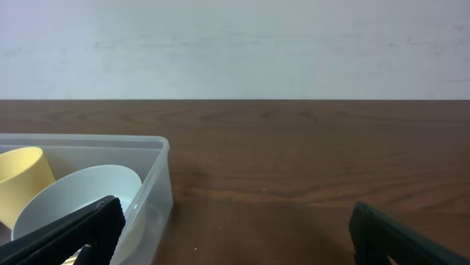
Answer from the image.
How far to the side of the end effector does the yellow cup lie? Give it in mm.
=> Left 227 mm.
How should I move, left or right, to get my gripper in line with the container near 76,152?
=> Left.
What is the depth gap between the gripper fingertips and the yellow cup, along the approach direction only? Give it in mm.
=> 142 mm.
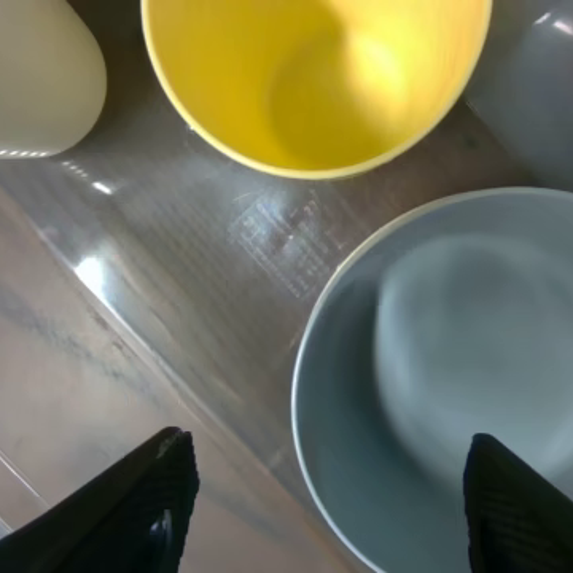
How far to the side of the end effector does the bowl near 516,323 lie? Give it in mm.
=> Right 76 mm.
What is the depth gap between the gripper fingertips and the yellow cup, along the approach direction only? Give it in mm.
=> 137 mm.
